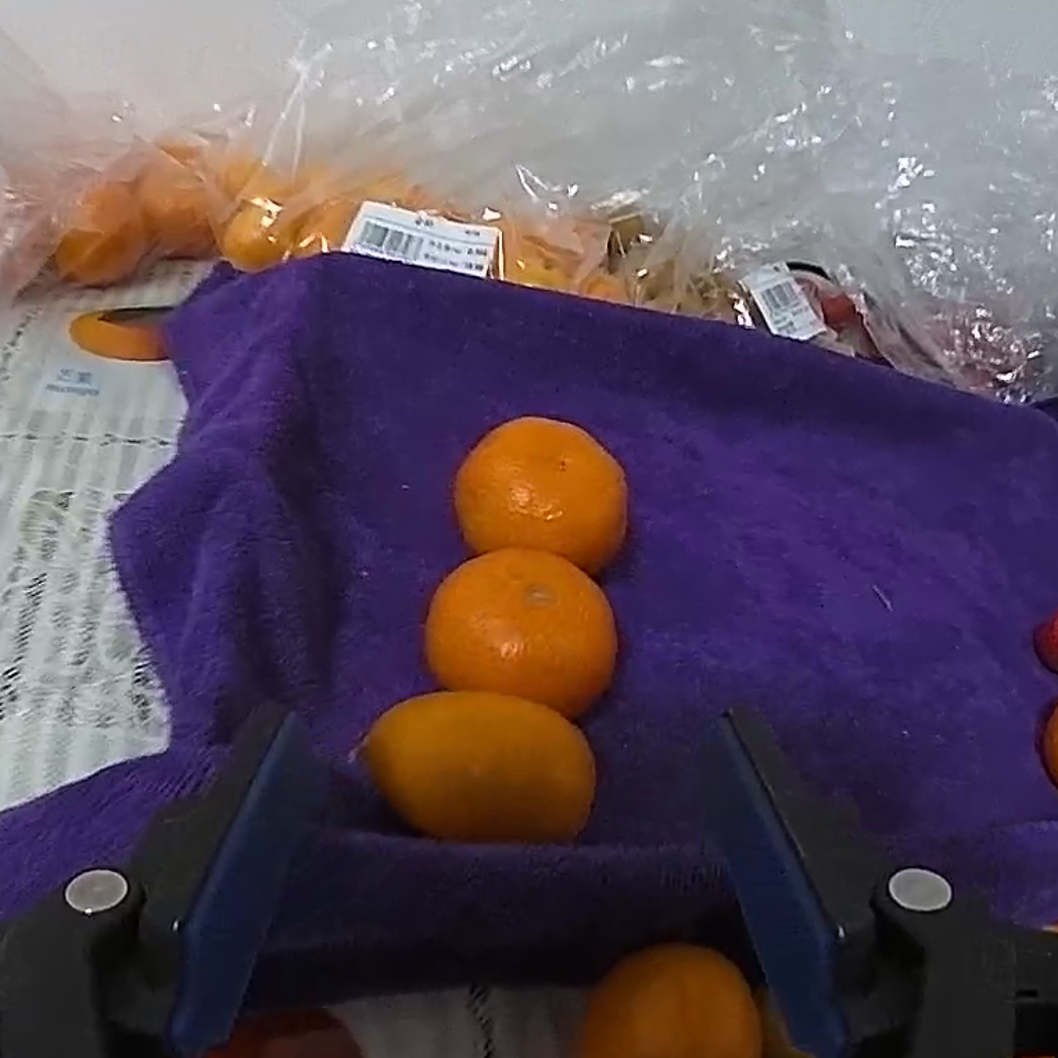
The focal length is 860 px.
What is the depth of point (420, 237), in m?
0.318
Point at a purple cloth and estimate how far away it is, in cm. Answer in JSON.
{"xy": [849, 548], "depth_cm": 26.7}
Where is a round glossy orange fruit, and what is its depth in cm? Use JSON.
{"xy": [540, 486], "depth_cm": 19.8}
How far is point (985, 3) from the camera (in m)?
0.391
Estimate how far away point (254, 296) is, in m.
0.256
